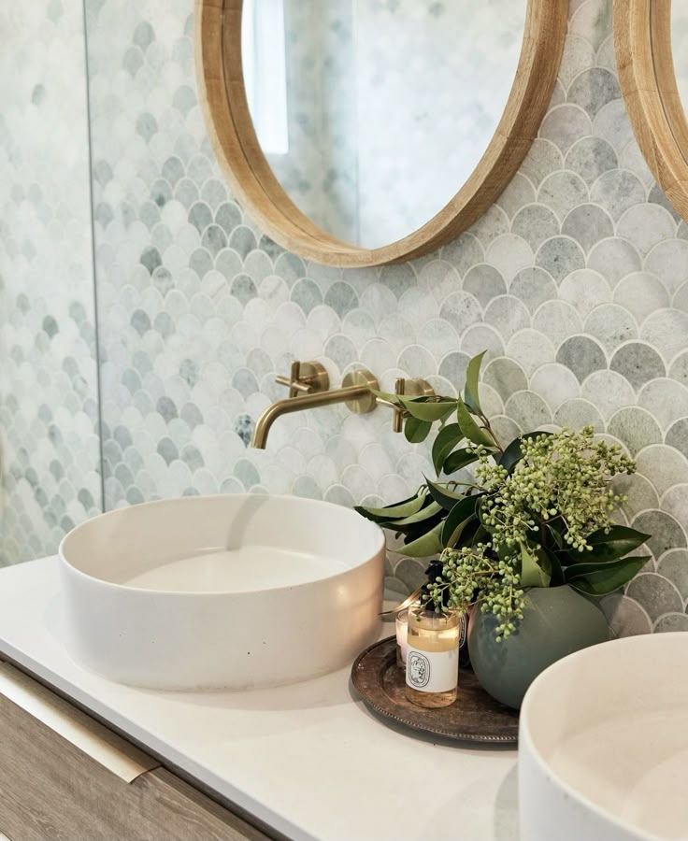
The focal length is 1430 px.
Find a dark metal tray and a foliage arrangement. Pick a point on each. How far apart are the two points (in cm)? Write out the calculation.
Dark metal tray: pixel (441, 720), depth ≈ 154.3 cm
Foliage arrangement: pixel (510, 510), depth ≈ 151.9 cm
Difference across the image ≈ 23.9 cm
Depth difference = 154.3 - 151.9 = 2.4 cm
Distance = sqrt(difference across the image^2 + depth difference^2) = sqrt(23.9^2 + 2.4^2) = 24.0 cm
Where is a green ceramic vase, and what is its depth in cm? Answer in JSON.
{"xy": [532, 641], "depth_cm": 151.5}
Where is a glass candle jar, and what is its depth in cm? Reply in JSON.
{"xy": [432, 658], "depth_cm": 157.0}
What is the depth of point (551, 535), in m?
1.58
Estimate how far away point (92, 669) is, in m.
1.67
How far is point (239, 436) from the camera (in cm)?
215.5
